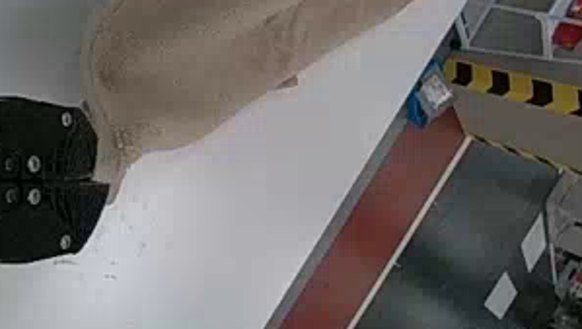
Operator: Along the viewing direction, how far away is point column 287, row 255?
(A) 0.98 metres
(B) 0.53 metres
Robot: (B)
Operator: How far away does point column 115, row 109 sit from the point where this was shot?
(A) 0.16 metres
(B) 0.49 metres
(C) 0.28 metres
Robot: (C)
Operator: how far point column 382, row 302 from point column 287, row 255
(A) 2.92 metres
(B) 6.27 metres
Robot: (A)
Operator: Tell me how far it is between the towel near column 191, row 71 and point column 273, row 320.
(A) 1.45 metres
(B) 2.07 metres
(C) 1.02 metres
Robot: (B)
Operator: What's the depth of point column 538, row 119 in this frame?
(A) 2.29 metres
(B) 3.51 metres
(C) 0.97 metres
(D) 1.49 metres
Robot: (A)
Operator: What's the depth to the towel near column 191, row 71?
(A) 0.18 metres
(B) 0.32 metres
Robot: (B)
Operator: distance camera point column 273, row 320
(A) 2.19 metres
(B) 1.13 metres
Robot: (A)
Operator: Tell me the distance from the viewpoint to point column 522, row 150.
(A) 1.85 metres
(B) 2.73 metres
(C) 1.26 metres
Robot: (B)
